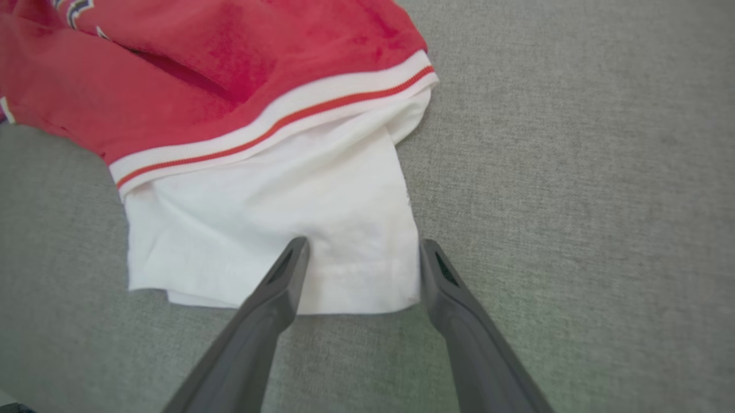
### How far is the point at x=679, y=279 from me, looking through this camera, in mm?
93 millimeters

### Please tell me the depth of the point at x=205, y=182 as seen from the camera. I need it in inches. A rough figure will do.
4 inches

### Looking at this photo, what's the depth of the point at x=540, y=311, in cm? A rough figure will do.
10 centimeters

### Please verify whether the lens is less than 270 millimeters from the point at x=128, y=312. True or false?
true

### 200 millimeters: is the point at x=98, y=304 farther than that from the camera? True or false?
false

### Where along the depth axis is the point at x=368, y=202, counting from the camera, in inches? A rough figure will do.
4 inches

